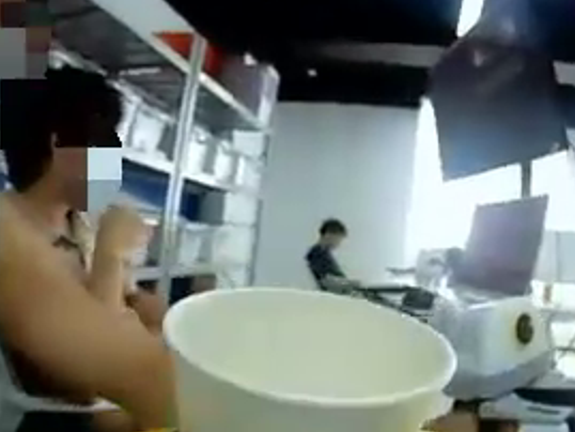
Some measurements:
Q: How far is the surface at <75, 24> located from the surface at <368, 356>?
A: About 2.11 m.
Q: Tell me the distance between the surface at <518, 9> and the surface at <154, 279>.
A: It comes to 2.00 m.
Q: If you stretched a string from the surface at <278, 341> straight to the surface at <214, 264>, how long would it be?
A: The distance is about 3.03 m.
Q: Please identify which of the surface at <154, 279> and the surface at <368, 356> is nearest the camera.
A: The surface at <368, 356> is closer to the camera.
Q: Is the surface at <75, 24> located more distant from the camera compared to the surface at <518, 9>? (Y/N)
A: Y.
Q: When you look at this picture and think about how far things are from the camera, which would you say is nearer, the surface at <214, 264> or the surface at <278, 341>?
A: Pretty sure it's the surface at <278, 341>.
